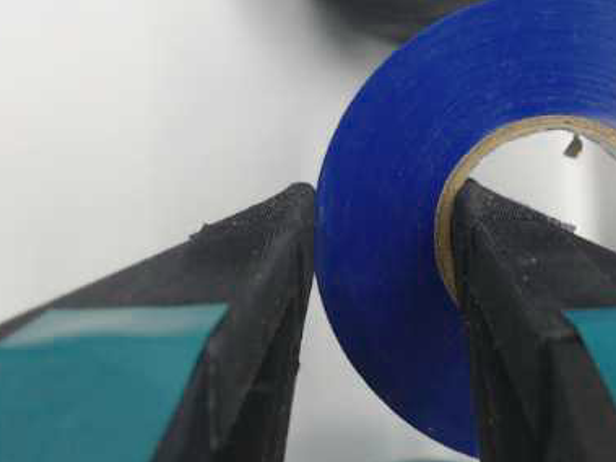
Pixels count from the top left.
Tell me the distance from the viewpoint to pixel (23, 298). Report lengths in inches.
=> Roughly 9.7 in.
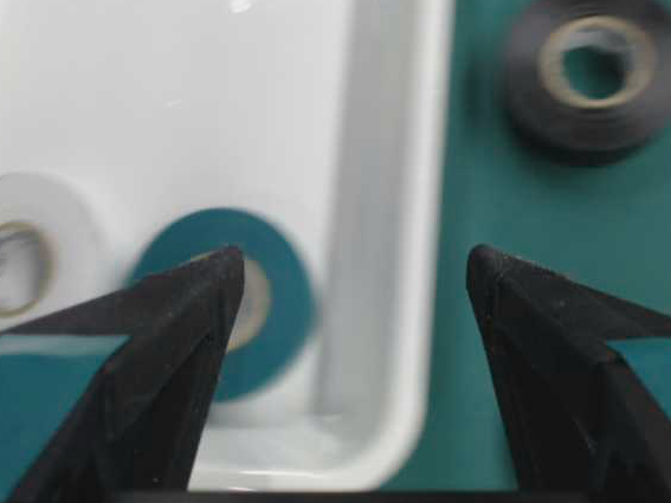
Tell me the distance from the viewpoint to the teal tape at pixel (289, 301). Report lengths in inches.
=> Roughly 10.7 in.
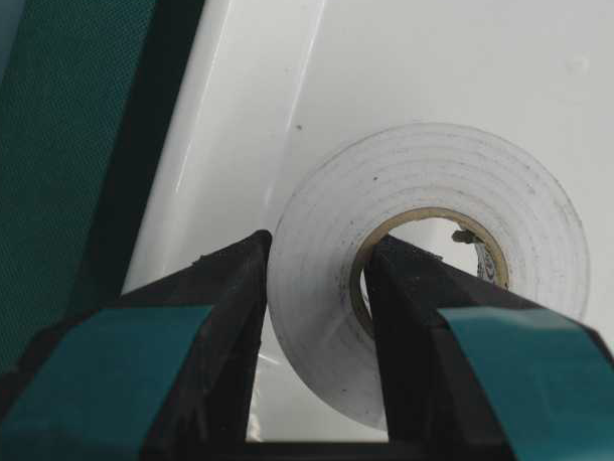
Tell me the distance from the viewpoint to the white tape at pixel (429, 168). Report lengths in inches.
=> Roughly 5.2 in.
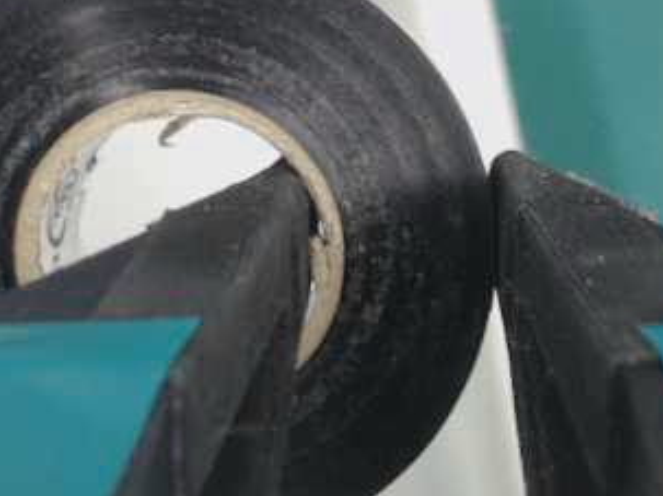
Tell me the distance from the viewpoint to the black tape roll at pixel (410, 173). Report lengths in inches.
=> Roughly 5.7 in.
